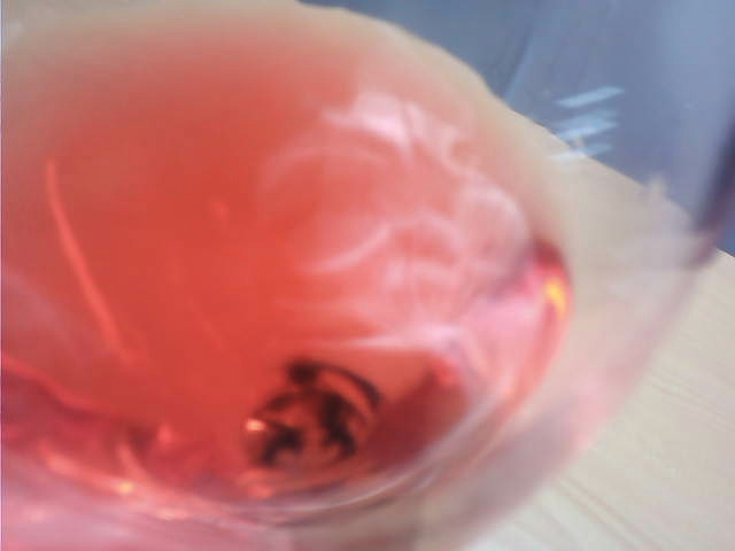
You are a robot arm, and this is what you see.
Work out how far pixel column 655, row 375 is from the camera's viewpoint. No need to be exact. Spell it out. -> Thirty-two centimetres.
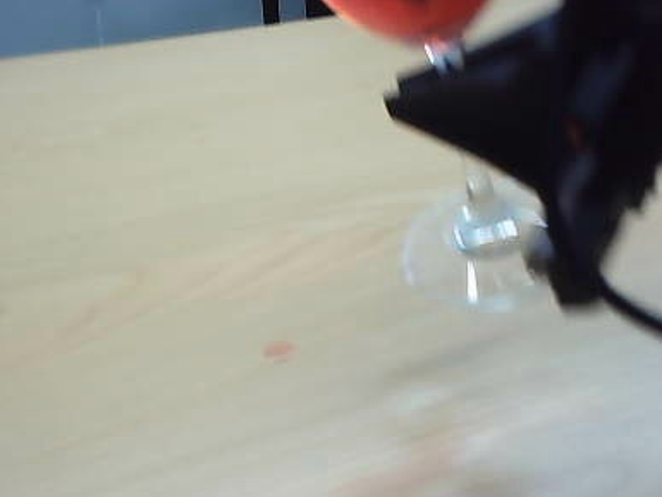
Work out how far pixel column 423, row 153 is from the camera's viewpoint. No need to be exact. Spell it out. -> Fifty-three centimetres.
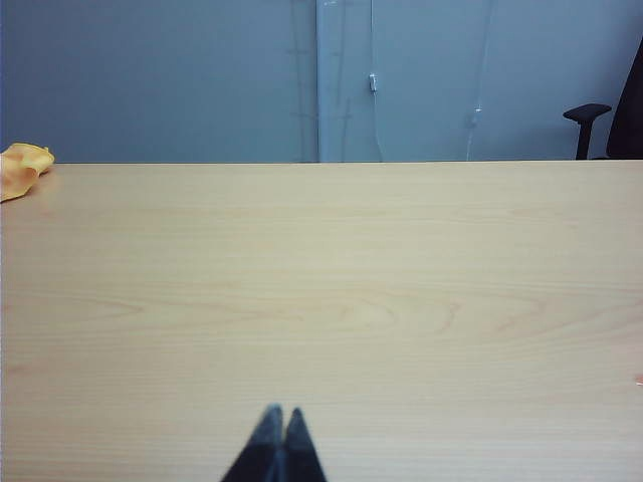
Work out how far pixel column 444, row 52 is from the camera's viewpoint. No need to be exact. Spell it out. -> One hundred sixty-three centimetres.
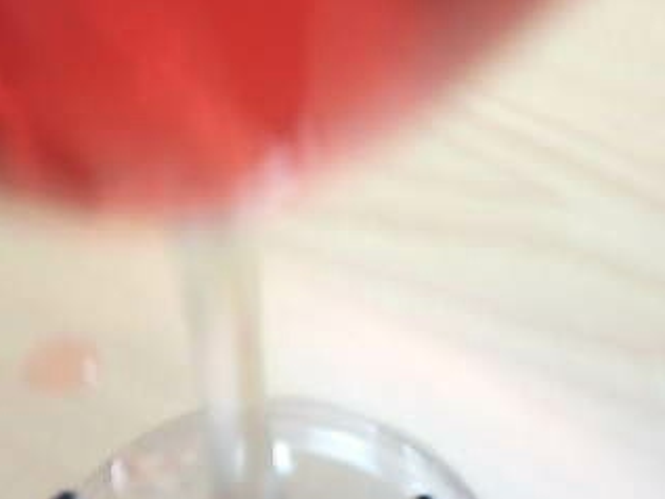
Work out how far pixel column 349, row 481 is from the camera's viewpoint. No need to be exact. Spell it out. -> Sixteen centimetres.
